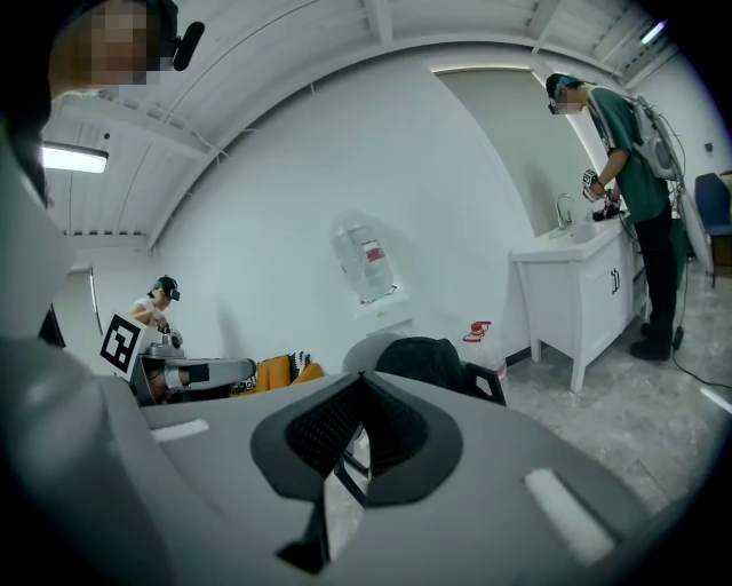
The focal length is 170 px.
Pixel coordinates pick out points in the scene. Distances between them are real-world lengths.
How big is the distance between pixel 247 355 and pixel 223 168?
6.289 ft

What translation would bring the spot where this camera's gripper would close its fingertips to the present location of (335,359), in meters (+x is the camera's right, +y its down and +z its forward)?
(-0.211, 0.476, 1.148)

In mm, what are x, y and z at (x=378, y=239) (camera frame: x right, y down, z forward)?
(74, -278, 925)

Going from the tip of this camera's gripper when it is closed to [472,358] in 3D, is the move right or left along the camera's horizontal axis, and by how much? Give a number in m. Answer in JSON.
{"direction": "right", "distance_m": 0.634}

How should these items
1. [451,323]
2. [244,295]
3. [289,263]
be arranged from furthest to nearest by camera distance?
[244,295], [289,263], [451,323]

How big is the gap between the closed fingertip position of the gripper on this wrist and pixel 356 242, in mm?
816

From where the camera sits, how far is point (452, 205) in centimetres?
95.0

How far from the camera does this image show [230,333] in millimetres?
1471

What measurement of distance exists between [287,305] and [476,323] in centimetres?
132.2

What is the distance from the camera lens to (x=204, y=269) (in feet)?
4.762

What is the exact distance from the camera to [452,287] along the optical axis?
1021 mm

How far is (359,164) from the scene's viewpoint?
3.357 ft

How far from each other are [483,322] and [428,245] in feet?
1.930

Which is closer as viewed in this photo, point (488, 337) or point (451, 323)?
point (488, 337)

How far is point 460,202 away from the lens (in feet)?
3.068

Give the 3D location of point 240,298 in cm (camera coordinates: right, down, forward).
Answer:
(-111.8, 7.0, 137.2)

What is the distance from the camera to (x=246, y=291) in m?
1.347

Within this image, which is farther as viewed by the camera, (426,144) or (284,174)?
(284,174)

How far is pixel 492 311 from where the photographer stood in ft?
3.228

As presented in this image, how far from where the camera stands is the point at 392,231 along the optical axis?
1048 mm

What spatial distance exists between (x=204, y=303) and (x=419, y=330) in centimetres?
219.3

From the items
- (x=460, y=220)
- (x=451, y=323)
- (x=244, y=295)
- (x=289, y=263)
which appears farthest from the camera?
(x=244, y=295)

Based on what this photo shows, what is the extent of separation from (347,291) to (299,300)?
1.274 feet

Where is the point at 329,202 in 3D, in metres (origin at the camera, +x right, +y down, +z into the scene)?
(-0.236, -0.607, 1.100)

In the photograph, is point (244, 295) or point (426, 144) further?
point (244, 295)

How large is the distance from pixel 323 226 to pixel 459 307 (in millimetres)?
1054

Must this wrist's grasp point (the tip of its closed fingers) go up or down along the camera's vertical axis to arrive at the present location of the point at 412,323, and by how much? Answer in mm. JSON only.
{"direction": "down", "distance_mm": 112}
